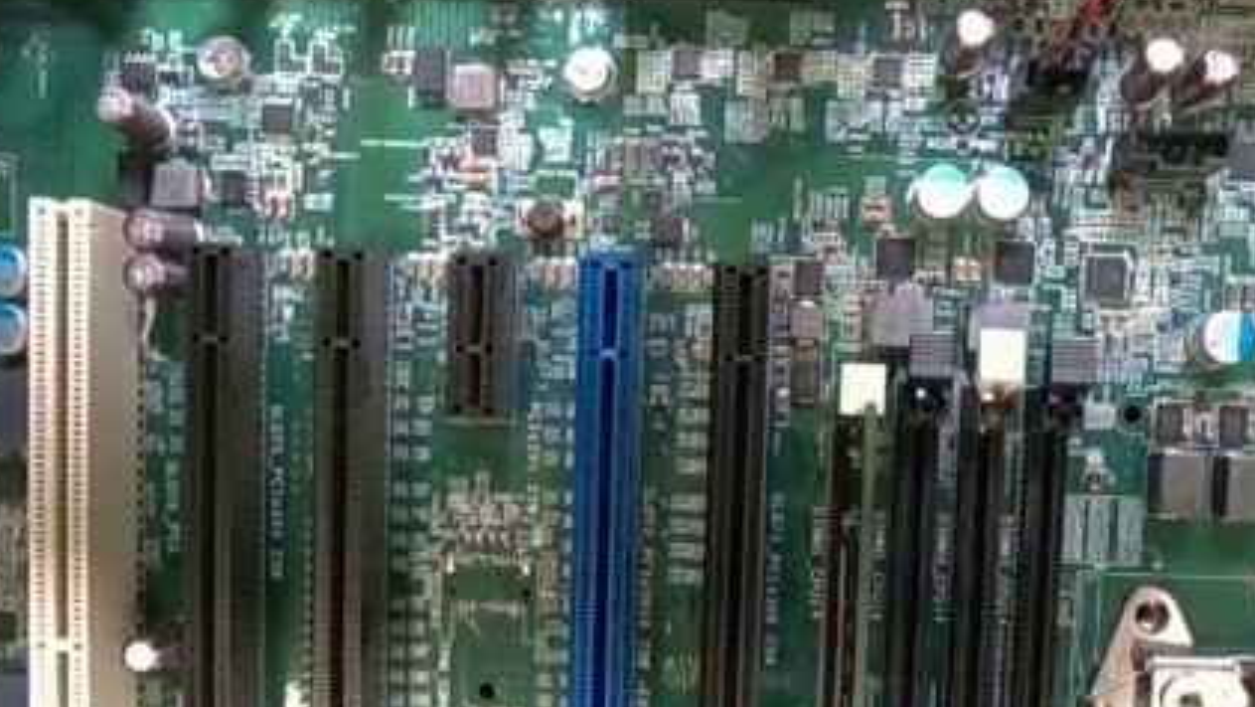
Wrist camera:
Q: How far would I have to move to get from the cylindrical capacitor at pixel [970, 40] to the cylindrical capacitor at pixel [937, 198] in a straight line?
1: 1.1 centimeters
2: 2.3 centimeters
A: 2
